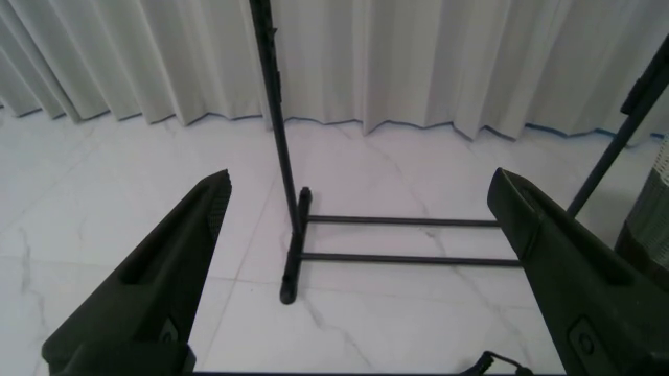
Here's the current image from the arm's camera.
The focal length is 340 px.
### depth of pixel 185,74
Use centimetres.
From where the picture was taken, pixel 185,74 is about 138.8 centimetres away.

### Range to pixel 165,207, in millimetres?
The range from the camera to pixel 165,207 is 1129 millimetres.

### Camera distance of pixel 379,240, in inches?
The distance between the lens and pixel 379,240 is 40.0 inches.

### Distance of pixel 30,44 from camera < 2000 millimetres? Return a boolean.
True

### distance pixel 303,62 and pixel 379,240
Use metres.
Between pixel 303,62 and pixel 379,240, the distance is 0.768 metres.

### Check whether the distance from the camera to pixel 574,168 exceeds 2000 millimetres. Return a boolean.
False

